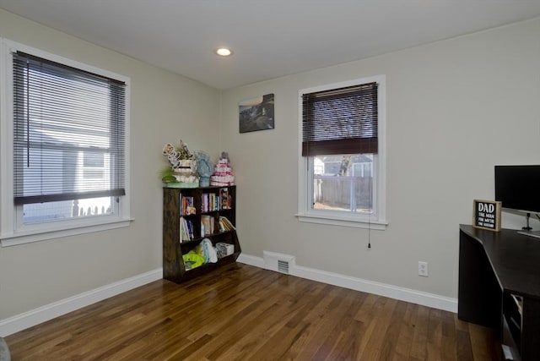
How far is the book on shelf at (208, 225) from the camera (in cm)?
351.2
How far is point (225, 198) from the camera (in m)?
3.79
